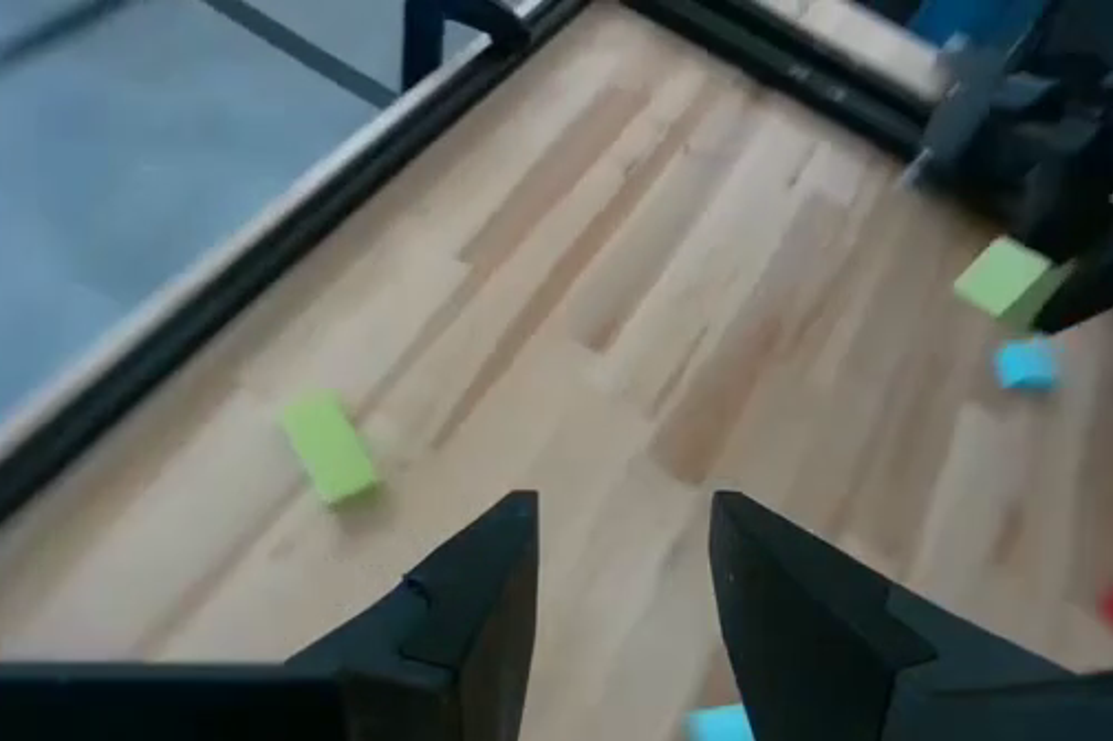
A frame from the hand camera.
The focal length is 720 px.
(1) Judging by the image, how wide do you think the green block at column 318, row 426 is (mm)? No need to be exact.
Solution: about 29 millimetres
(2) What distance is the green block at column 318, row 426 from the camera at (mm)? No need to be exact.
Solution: about 371 millimetres
